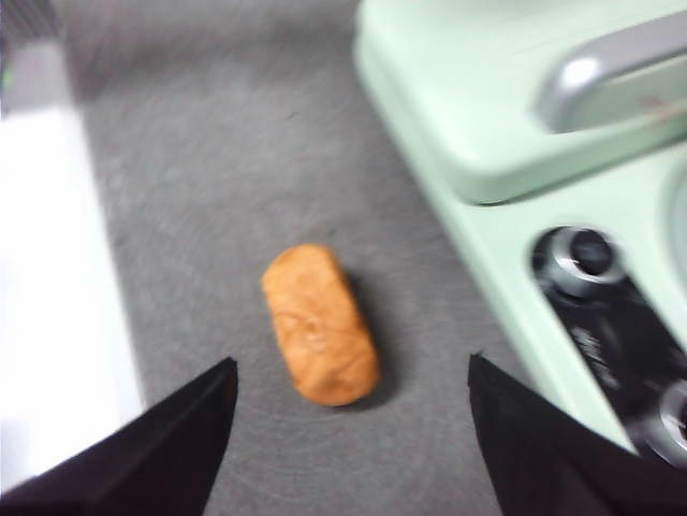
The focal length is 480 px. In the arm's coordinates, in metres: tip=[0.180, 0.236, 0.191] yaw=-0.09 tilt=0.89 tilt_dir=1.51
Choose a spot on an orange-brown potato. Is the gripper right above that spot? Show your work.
Orange-brown potato: at (323, 335)
Going straight down, the gripper lands at: (360, 459)
Error right in the image ≈ -0.019 m
Error up in the image ≈ 0.054 m
Image right, in the arm's axes = (cos(yaw), sin(yaw)) = (cos(-0.09), sin(-0.09)) = (0.996, -0.090)
Image up, in the arm's axes = (-sin(yaw), cos(yaw)) = (0.090, 0.996)
Move = error right · image right + error up · image up = -0.019 · (0.996, -0.090) + 0.054 · (0.090, 0.996) = (-0.014, 0.055) m
Goal = tip + move = (0.180, 0.236) + (-0.014, 0.055) = (0.166, 0.291) m
Distance to move = √((-0.014)² + 0.055²) = 0.057 m
Lined up (within 0.02 m)? 0.057 ≥ 0.02, so no
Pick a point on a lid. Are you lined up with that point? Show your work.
Lid: at (532, 94)
Going straight down, the gripper lands at: (360, 459)
Error right in the image ≈ 0.096 m
Error up in the image ≈ 0.176 m
Image right, in the arm's axes = (cos(yaw), sin(yaw)) = (cos(-0.09), sin(-0.09)) = (0.996, -0.090)
Image up, in the arm's axes = (-sin(yaw), cos(yaw)) = (0.090, 0.996)
Move = error right · image right + error up · image up = 0.096 · (0.996, -0.090) + 0.176 · (0.090, 0.996) = (0.111, 0.167) m
Goal = tip + move = (0.180, 0.236) + (0.111, 0.167) = (0.291, 0.403) m
Distance to move = √(0.111² + 0.167²) = 0.201 m
Lined up (within 0.02 m)? 0.201 ≥ 0.02, so no
